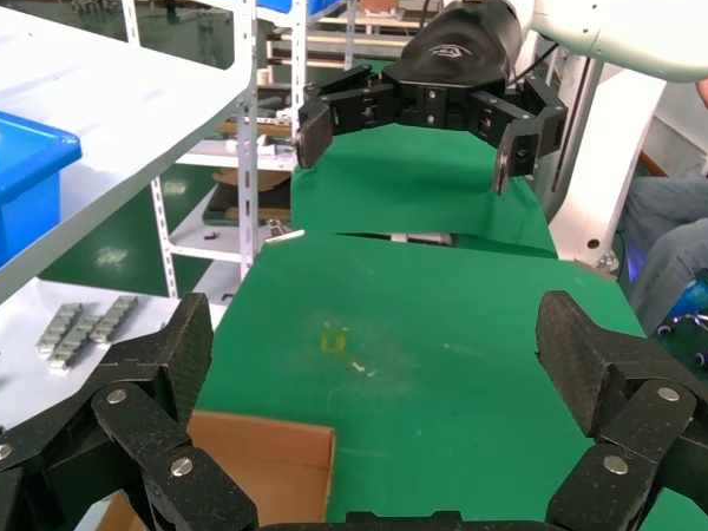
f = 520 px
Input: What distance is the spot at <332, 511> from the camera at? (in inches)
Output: Around 19.0 inches.
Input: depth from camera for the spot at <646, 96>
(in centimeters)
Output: Around 171.4 centimeters.
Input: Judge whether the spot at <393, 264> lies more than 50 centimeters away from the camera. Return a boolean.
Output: True
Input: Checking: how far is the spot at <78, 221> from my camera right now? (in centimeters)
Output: Around 37.7 centimeters.
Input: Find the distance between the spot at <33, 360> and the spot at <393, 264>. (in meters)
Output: Around 0.592 meters.
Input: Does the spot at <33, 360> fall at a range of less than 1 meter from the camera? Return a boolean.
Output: True
